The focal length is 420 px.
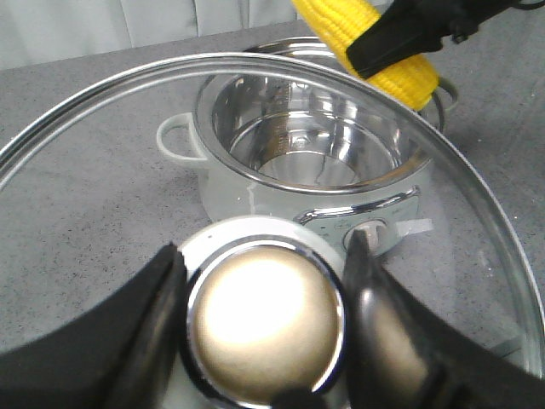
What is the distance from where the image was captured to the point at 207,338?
0.101m

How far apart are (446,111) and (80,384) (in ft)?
1.395

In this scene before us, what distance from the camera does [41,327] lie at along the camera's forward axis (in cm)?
39.1

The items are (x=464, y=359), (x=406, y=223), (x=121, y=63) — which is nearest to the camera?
(x=464, y=359)

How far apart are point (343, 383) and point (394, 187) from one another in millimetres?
254

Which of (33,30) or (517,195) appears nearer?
(517,195)

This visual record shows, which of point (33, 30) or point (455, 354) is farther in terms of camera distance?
point (33, 30)

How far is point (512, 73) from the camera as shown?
0.678 metres

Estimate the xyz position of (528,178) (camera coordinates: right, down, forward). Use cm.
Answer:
(31.5, -0.9, 52.1)

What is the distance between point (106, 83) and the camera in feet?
0.603

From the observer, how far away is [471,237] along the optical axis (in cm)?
46.1

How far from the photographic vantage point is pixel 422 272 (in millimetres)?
430

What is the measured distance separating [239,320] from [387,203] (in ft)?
0.863

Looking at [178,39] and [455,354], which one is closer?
[455,354]

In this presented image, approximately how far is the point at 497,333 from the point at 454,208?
149 millimetres

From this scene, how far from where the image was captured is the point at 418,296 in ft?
1.355

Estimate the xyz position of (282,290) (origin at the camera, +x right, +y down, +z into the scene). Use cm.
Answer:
(0.2, 2.7, 10.7)

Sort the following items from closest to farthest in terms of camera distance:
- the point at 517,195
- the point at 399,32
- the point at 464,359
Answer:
1. the point at 464,359
2. the point at 399,32
3. the point at 517,195

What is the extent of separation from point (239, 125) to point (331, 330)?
38.0 centimetres

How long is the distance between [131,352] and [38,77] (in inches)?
28.30

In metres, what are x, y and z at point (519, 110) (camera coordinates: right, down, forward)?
(0.358, -0.110, 0.614)

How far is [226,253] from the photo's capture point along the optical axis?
0.111 meters

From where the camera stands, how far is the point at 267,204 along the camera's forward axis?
0.345m
